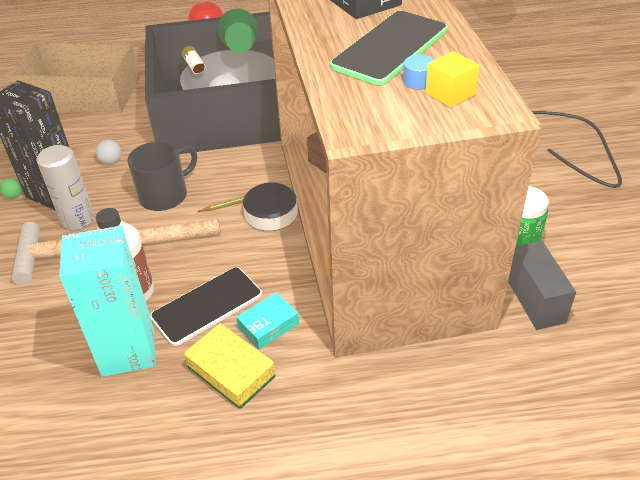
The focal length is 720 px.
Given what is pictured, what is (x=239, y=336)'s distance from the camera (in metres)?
0.98

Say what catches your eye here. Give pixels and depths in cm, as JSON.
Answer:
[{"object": "phone", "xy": [205, 306], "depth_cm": 100.9}, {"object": "can", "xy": [270, 206], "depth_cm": 111.6}]

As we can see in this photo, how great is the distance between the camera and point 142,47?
60.19 inches

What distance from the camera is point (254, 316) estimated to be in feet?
3.19

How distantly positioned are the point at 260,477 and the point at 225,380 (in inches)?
4.97

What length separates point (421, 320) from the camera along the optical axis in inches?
36.50

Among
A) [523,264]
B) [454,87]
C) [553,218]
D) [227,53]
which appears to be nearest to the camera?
[454,87]

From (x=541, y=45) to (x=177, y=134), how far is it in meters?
0.79

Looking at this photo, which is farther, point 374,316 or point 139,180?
point 139,180

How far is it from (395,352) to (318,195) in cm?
32.2

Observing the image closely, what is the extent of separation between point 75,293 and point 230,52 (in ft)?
2.33

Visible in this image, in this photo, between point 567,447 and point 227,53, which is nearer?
point 567,447

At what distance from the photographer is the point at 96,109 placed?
1.38 metres

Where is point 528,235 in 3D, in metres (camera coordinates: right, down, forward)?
(0.296, -0.006, 1.021)

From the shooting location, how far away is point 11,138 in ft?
3.62

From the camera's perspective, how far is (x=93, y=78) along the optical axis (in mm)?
1330

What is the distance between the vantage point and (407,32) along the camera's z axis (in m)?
0.88

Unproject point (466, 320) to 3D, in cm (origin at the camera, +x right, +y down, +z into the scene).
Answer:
(19.3, 10.6, 94.5)
